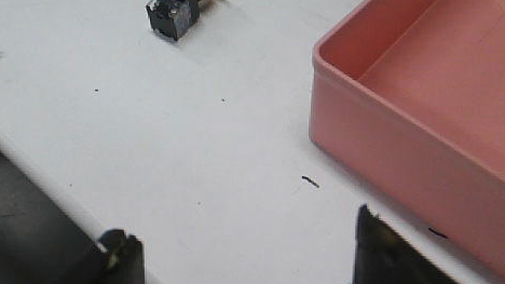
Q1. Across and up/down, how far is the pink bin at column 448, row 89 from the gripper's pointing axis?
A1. You'd move 17.6cm to the right and 6.5cm down.

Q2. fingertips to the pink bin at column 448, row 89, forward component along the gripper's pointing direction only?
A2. About 33.9cm along the axis.

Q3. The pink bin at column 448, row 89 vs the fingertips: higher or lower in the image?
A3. The pink bin at column 448, row 89 is higher in the image.

